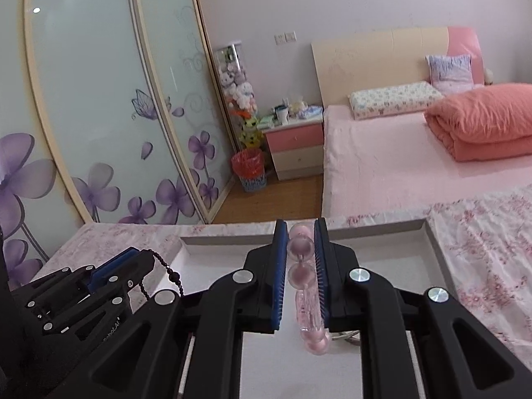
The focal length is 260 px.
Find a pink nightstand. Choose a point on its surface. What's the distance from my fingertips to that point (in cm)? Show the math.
Where the fingertips would meet: at (302, 232), depth ≈ 12.9 cm
Pink nightstand: at (297, 142), depth ≈ 192.7 cm
Forward = object depth - fingertip depth = 192.7 - 12.9 = 179.8 cm
Right of the fingertips ≈ -2.3 cm
Down from the fingertips ≈ -18.2 cm
Distance = √(forward² + right² + down²) = √(179.8² + (-2.3)² + (-18.2)²) = 180.7 cm
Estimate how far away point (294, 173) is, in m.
2.035
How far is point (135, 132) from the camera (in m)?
1.174
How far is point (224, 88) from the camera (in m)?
1.974
